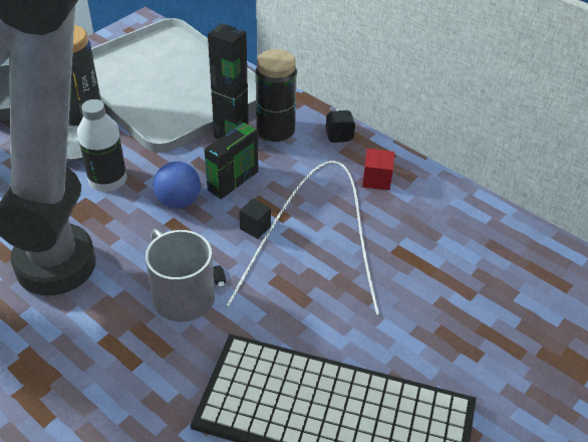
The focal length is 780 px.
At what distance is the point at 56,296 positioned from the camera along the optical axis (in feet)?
3.285

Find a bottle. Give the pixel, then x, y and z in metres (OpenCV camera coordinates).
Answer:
[101, 148], at (-0.267, -0.101, 1.080)

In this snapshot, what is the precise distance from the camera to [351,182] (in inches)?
45.71

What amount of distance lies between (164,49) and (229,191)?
389mm

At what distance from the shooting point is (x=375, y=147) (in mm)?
1222

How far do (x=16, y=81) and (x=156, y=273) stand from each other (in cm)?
27.3

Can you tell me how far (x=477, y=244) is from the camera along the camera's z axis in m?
1.083

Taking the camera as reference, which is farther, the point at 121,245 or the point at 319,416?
the point at 121,245

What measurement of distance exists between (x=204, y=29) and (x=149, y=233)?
193.2cm

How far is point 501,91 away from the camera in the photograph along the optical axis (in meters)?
1.456

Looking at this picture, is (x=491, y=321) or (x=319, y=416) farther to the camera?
(x=491, y=321)

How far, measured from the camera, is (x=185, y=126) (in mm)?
1243

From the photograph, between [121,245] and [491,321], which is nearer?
[491,321]

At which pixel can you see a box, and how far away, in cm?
(228, 77), 112.6 cm

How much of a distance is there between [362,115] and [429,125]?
180 millimetres

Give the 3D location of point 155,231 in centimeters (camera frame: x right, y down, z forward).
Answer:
(-17.7, 1.3, 98.9)

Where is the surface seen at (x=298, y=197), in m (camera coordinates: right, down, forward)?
(0.007, -0.034, 1.140)

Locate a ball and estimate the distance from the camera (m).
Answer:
(177, 185), 1.071 m

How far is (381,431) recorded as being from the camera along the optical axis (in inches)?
33.89

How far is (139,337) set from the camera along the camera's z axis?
3.153ft
